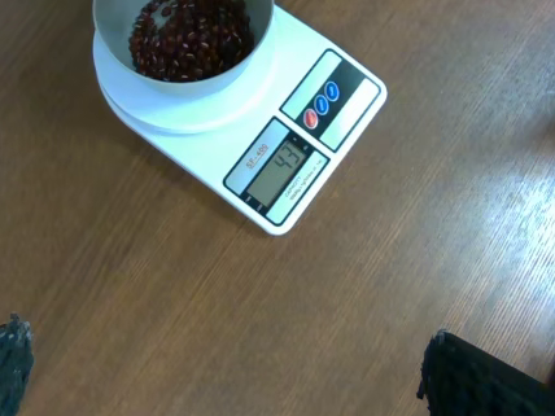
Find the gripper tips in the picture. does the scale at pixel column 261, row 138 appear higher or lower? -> The scale at pixel column 261, row 138 is higher in the picture.
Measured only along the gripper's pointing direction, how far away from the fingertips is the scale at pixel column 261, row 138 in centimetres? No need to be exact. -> The approach-axis offset between the TCP and the scale at pixel column 261, row 138 is 24 centimeters.
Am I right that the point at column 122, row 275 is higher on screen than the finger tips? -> Yes.
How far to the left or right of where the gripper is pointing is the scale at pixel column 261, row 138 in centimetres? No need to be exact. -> Taken left-right from the claw, the scale at pixel column 261, row 138 is located 2 centimeters to the right.
